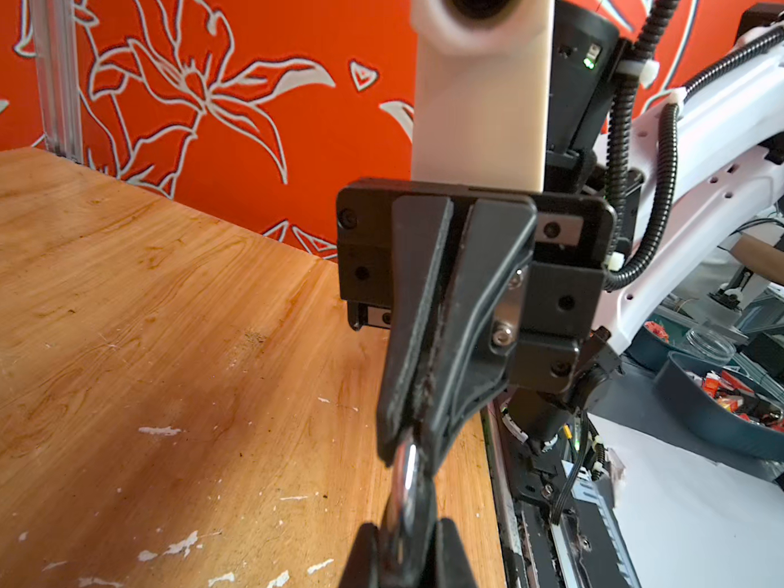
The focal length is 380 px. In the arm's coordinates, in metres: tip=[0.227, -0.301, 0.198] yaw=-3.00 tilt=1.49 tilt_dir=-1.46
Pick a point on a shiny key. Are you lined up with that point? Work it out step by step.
Shiny key: pixel (404, 473)
Going straight down, the gripper lands at: (398, 543)
Offset right in the picture ≈ -0.006 m
Offset up in the picture ≈ -0.002 m
Picture right, in the arm's axes = (cos(yaw), sin(yaw)) = (cos(-3.00), sin(-3.00)) = (-0.990, -0.141)
Picture up, in the arm's axes = (-sin(yaw), cos(yaw)) = (0.141, -0.990)
Move = offset right * picture right + offset up * picture up = -0.006 * (-0.990, -0.141) + (-0.002) * (0.141, -0.990) = (0.006, 0.003) m
New position = tip + move = (0.227, -0.301) + (0.006, 0.003) = (0.233, -0.298) m
Length of the move = sqrt(0.006^2 + 0.003^2) = 0.007 m
Lined up (within 0.02 m)? 0.007 < 0.02, so yes
